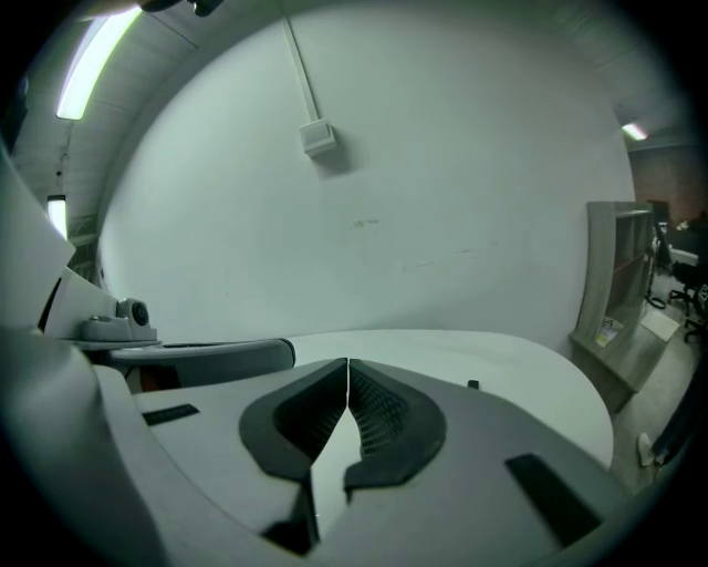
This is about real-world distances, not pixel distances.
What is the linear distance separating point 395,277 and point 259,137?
2.094ft

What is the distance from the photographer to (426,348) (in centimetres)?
38.0

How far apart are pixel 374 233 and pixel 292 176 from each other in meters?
0.301

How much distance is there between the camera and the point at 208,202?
1.638ft

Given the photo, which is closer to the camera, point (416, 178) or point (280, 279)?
point (416, 178)

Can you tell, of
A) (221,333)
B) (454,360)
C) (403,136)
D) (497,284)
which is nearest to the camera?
(454,360)

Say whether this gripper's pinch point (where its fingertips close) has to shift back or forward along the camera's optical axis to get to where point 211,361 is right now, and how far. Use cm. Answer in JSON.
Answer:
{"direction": "back", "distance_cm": 4.5}

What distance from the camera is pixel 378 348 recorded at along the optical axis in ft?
1.410

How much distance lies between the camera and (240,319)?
620mm

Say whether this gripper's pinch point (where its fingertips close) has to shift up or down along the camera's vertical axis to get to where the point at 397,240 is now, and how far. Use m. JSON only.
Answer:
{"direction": "up", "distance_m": 0.162}

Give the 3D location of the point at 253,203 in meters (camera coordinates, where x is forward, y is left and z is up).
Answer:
(0.481, 0.321, 0.250)

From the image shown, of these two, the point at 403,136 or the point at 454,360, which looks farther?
the point at 403,136

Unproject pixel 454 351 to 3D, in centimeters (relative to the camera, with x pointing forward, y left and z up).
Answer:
(34.0, -24.1, -17.0)

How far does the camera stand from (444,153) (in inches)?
14.75

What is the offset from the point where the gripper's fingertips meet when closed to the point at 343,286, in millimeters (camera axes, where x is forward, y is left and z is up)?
(412, 18, 31)

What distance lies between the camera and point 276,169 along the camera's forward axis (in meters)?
0.444

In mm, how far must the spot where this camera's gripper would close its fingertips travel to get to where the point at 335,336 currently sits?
456

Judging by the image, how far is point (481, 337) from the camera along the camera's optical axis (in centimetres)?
34.9

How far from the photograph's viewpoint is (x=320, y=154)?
0.414 meters

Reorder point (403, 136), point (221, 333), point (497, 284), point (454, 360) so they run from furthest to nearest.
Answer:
point (221, 333) → point (497, 284) → point (403, 136) → point (454, 360)

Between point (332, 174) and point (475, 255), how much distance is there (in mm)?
484

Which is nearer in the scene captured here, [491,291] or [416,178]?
[416,178]

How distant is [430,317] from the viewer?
1.653 feet

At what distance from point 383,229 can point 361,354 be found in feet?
1.141

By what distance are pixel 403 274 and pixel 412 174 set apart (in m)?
0.286

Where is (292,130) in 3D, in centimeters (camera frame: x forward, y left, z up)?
(40.1, 18.1, 46.0)

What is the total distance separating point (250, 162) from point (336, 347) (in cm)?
66.2
